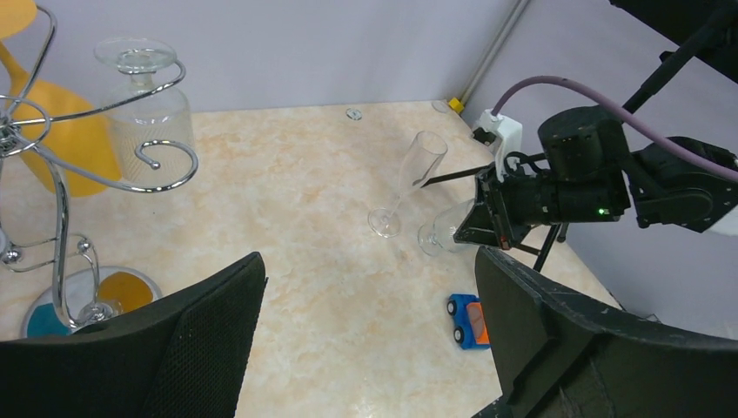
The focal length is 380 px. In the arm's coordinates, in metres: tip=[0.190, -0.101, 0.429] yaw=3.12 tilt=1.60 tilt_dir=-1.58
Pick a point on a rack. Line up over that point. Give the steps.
Rack: pixel (16, 144)
Where the gripper would land: below the picture
Gap right in the picture ≈ -0.216 m
Gap up in the picture ≈ 0.109 m
Picture right, in the arm's axes = (cos(yaw), sin(yaw)) = (cos(3.12), sin(3.12)) = (-1.000, 0.022)
Picture up, in the arm's axes = (-sin(yaw), cos(yaw)) = (-0.022, -1.000)
Move = gap right × picture right + gap up × picture up = -0.216 × (-1.000, 0.022) + 0.109 × (-0.022, -1.000) = (0.214, -0.114) m
Goal = tip + move = (0.190, -0.101) + (0.214, -0.114) = (0.404, -0.215) m
Distance to move = √(0.214² + (-0.114)²) = 0.242 m
Lined up already (within 0.02 m)? 0.242 ≥ 0.02, so no
